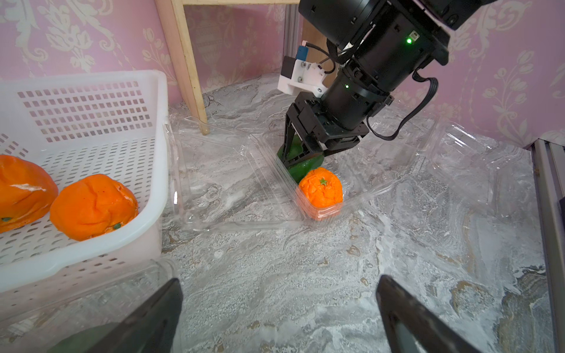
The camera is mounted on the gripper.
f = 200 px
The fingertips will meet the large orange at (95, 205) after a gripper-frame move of 18.7 centimetres left, 2.9 centimetres down and 10.3 centimetres forward.
